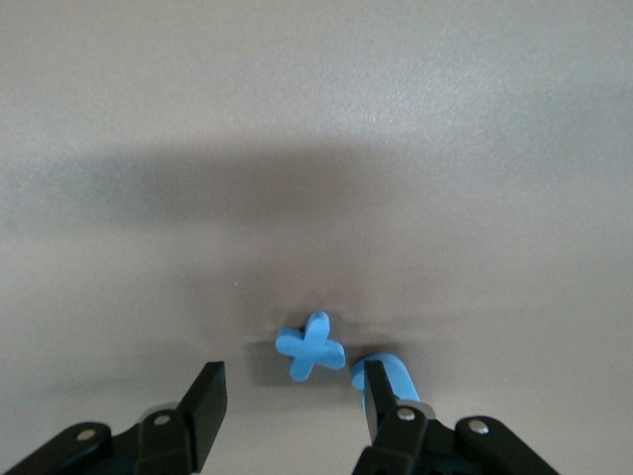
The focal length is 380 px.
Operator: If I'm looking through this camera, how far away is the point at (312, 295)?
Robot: 6.3 inches.
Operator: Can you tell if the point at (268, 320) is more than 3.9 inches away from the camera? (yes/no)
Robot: Yes.
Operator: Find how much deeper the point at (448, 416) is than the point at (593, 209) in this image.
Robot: 0.9 inches.
